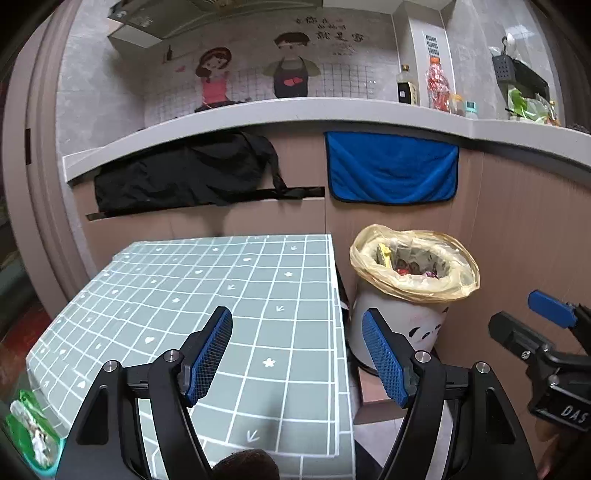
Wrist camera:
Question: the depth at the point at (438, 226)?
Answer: 54.6 cm.

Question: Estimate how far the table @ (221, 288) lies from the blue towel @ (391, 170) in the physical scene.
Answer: 45.4 cm.

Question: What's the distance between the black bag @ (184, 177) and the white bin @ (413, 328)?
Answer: 62.8 cm.

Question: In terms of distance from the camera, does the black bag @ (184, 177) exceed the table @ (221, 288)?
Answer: Yep.

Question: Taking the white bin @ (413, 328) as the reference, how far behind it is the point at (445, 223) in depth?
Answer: 15.5 cm.

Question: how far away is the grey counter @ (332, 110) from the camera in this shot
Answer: 42.2 cm.

